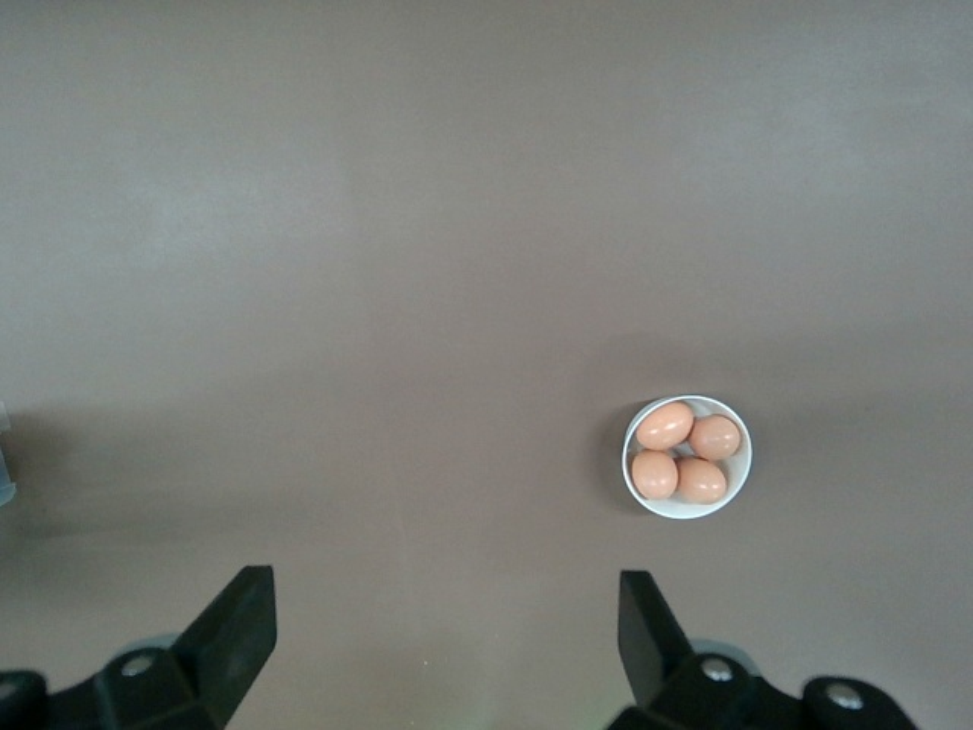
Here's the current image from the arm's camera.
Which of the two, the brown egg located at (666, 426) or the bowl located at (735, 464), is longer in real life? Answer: The bowl.
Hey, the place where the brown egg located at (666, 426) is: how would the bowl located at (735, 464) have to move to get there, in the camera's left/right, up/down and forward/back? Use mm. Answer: 64 mm left / 35 mm up / 2 mm back.
